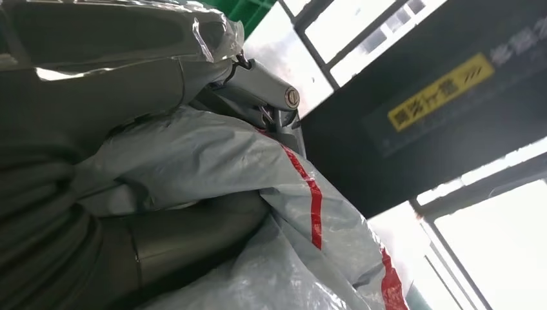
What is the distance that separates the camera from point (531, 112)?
21.5 cm

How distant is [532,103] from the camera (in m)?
0.21

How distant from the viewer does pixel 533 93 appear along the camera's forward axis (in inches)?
8.43
